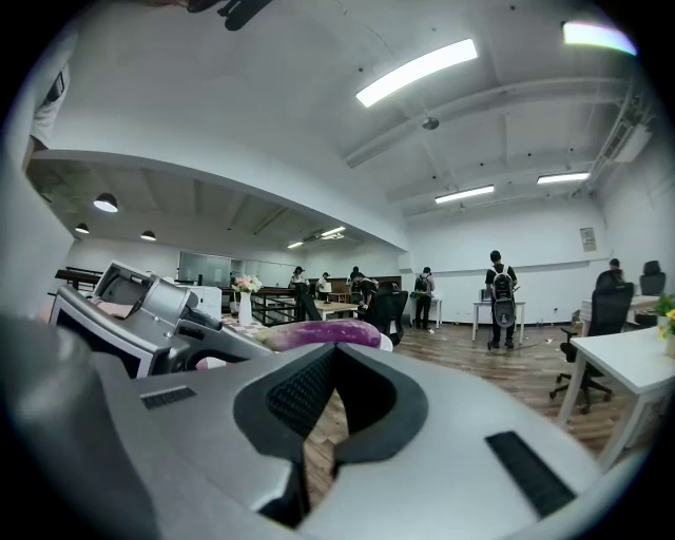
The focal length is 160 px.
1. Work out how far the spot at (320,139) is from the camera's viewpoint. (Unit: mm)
2295
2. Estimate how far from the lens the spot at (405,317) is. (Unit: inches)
154.1
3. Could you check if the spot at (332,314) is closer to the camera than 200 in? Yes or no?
Yes
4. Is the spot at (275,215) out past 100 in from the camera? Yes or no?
Yes
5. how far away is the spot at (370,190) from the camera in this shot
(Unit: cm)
330.3
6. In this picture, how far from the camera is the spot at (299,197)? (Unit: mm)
2037
